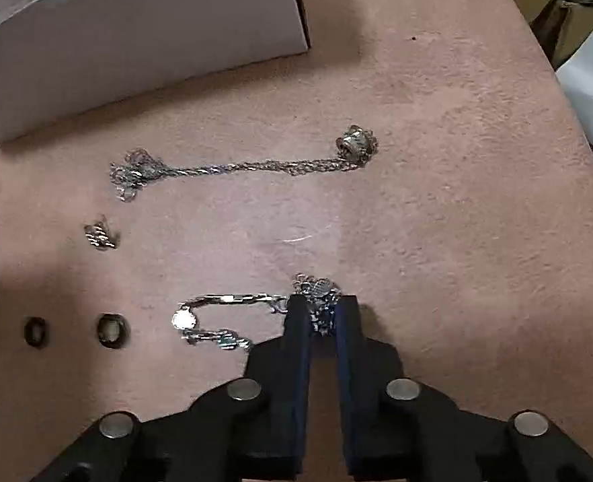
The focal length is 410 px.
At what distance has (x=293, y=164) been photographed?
0.149 m

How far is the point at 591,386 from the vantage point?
0.369 feet

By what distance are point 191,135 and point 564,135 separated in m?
0.148

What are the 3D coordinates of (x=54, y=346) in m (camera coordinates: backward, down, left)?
(-0.151, 0.047, 0.102)

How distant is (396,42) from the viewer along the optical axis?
0.503 feet

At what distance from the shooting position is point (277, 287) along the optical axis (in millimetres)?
140

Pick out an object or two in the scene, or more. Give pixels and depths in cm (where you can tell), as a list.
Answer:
- ring (124, 330)
- silver charm bracelet (185, 320)
- small earring (99, 235): 15.6 cm

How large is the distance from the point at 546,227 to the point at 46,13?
19.2cm

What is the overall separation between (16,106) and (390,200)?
0.567ft

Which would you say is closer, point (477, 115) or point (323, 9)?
point (477, 115)

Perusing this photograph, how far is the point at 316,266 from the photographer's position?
0.458 ft

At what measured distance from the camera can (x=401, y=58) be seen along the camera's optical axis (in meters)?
0.151

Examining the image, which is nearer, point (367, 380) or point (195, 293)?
point (367, 380)

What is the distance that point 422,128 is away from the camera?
14.3 centimetres

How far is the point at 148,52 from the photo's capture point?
144mm

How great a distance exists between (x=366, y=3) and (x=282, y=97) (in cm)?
6.1

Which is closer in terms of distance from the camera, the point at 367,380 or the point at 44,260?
the point at 367,380

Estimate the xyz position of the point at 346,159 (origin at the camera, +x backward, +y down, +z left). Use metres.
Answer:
(-0.146, -0.029, -0.018)
